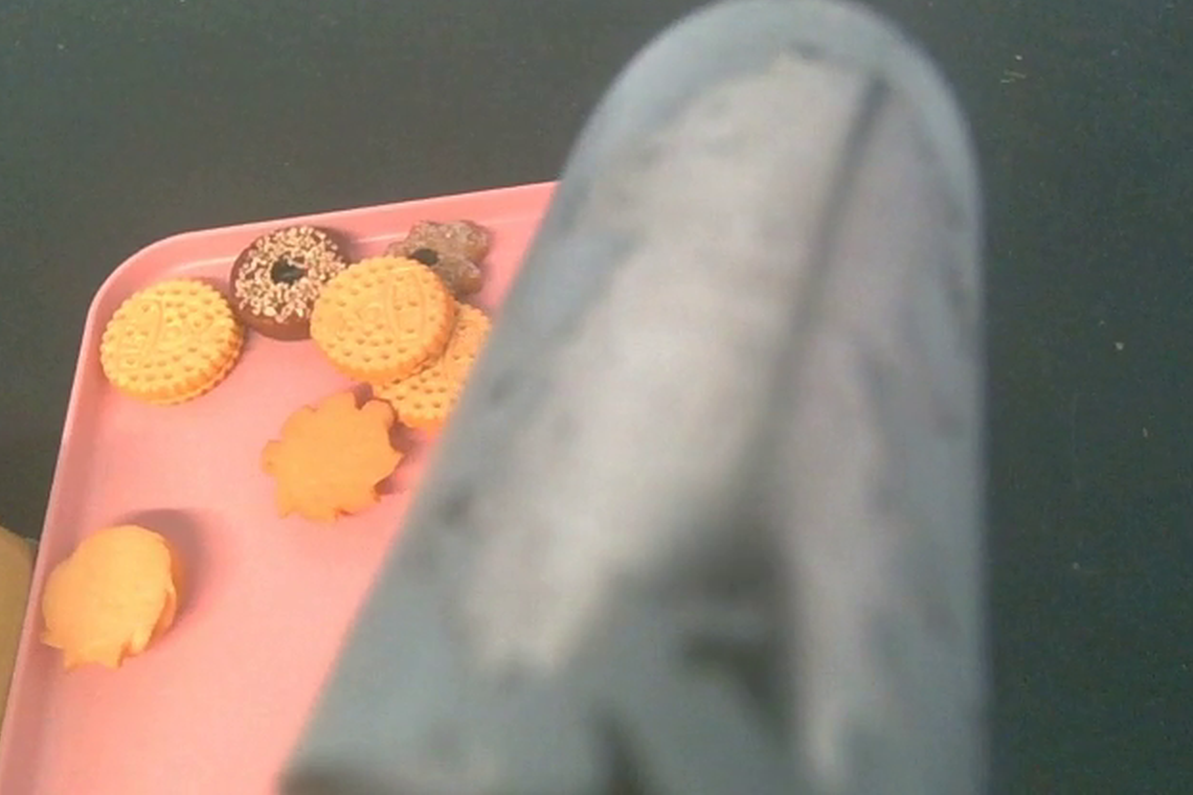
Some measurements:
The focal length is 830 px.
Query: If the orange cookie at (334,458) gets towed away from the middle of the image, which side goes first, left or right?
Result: left
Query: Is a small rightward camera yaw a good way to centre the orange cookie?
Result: no
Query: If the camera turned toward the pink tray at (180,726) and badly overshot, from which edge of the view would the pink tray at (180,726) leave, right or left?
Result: right
